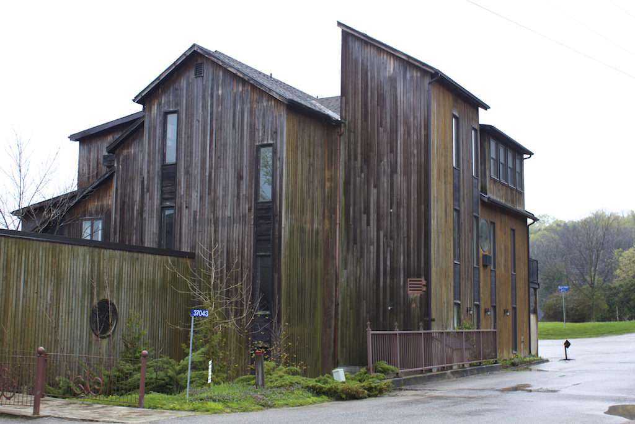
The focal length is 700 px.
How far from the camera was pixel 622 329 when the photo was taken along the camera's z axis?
55.1 metres

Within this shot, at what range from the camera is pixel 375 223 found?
2453cm

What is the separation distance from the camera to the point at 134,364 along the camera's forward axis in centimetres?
1750

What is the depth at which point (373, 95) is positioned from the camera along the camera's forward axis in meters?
25.1

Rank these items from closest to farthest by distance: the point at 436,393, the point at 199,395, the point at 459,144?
the point at 199,395, the point at 436,393, the point at 459,144

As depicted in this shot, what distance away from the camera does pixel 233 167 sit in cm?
2272

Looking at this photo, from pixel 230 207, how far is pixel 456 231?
917cm

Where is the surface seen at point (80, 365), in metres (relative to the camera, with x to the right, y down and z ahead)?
(-6.14, 3.96, 18.08)

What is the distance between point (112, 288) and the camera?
1931 cm

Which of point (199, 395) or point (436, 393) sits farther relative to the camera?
point (436, 393)

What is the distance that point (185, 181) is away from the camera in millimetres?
23594

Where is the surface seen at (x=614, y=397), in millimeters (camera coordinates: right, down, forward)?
(6975, 4358, 16422)

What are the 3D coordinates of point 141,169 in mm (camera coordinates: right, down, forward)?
(-6222, -1509, 24641)

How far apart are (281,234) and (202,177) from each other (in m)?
3.86

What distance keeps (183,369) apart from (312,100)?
13.2 metres

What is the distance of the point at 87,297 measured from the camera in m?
18.6

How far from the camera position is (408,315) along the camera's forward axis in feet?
77.8

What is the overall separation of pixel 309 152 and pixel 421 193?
13.9 feet

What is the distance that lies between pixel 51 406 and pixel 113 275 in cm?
567

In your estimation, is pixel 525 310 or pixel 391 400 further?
pixel 525 310

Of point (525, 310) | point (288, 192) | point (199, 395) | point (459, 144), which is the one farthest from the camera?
point (525, 310)

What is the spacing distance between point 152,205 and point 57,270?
667cm

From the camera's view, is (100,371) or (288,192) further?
(288,192)
